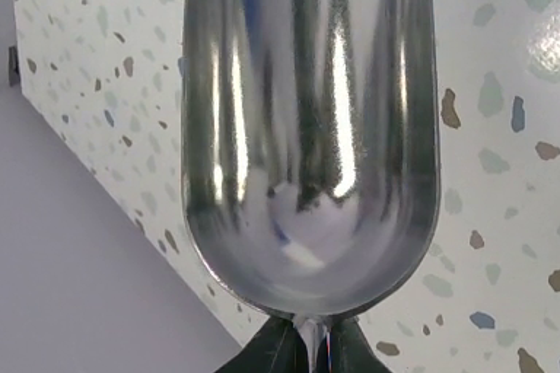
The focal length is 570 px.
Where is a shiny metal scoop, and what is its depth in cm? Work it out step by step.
Pixel: (311, 131)
Edges: (184, 93), (435, 93)
Apparent size = 435 - 184 = 251 px
Real size: about 5.5 cm
Distance = focal length * real size / apparent size = 570 * 5.5 / 251 = 12.5 cm
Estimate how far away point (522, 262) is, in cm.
28.2
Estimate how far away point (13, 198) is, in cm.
57.2
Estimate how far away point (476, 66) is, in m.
0.25
